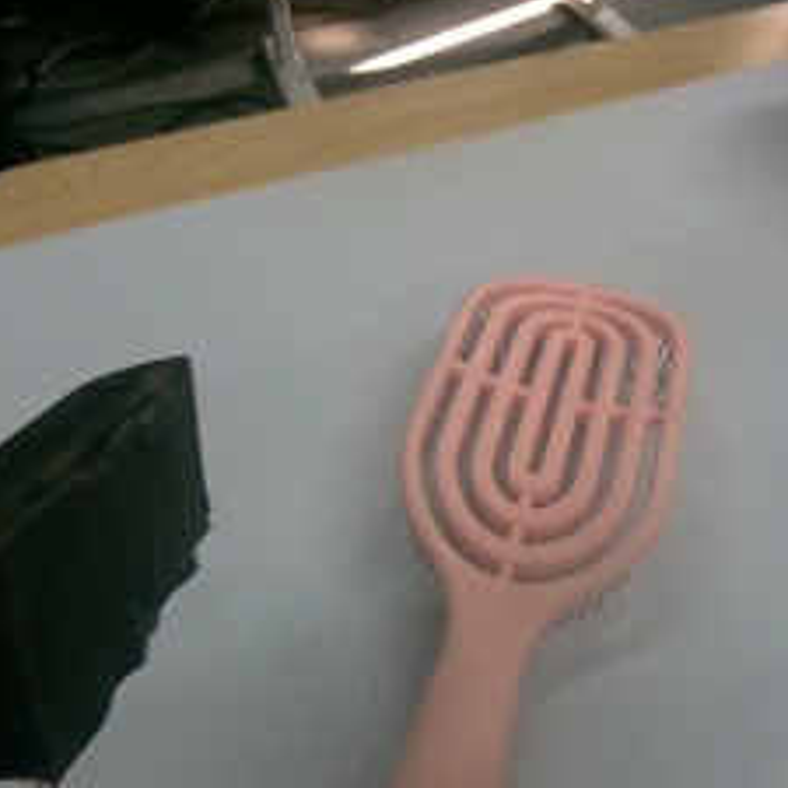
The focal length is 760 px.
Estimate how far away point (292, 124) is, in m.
0.41
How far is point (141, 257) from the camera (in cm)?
31.0
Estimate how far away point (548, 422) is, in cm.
22.0
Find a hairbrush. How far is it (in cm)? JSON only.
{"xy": [541, 436], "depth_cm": 21.7}
